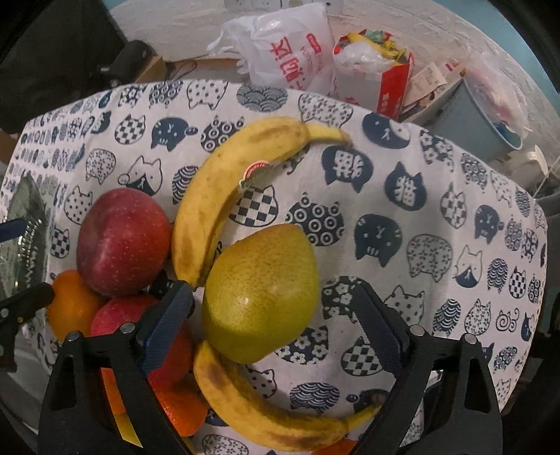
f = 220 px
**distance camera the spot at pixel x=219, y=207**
Approximately 131mm.

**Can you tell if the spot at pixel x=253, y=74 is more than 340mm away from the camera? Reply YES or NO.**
YES.

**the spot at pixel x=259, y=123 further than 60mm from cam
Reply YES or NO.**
YES.

